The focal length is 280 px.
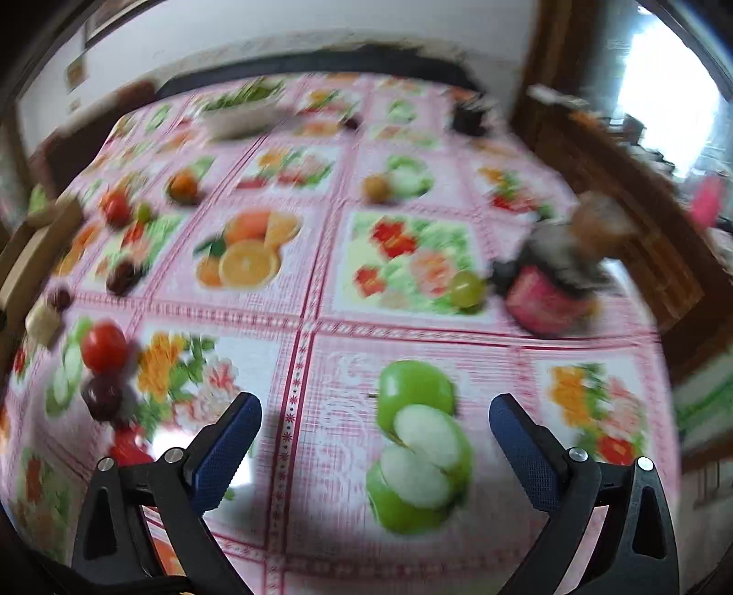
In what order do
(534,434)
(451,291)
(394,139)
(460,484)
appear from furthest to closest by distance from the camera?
(394,139)
(451,291)
(460,484)
(534,434)

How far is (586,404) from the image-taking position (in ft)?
0.436

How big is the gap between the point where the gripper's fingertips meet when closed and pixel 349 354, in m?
0.027

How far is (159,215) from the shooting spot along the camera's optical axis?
20.7cm

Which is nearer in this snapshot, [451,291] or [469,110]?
[451,291]

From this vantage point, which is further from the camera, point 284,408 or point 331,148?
point 331,148

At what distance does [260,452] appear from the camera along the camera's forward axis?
11.0cm

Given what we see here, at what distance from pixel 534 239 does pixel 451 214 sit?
0.334ft

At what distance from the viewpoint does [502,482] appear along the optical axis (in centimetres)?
10.8

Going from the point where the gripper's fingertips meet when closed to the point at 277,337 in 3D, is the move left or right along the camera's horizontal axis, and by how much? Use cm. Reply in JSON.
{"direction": "left", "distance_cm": 5.4}

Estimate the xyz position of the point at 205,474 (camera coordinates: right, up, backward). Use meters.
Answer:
(-0.048, -0.045, -0.060)

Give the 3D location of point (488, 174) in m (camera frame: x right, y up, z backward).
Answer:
(0.129, 0.159, -0.272)

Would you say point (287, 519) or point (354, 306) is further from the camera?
point (354, 306)

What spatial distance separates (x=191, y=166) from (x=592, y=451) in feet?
1.538

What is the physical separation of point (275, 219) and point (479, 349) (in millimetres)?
177

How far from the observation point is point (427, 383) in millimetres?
138

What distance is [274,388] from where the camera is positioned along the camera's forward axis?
13.0 centimetres

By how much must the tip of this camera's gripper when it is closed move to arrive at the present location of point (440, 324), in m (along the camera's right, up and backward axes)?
(0.037, 0.031, -0.032)

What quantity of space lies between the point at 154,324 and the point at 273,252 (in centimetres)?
9.8

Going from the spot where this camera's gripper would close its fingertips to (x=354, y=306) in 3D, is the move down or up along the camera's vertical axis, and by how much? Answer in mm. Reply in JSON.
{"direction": "up", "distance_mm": 42}

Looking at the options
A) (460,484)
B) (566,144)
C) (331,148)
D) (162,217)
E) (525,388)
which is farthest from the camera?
(566,144)

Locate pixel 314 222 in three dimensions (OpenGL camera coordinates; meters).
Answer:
(-0.045, 0.071, -0.205)

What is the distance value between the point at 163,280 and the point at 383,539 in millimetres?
211

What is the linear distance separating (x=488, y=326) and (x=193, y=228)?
0.790 ft

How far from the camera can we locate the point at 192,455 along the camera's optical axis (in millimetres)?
63

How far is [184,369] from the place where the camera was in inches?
5.10

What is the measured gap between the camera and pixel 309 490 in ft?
0.336
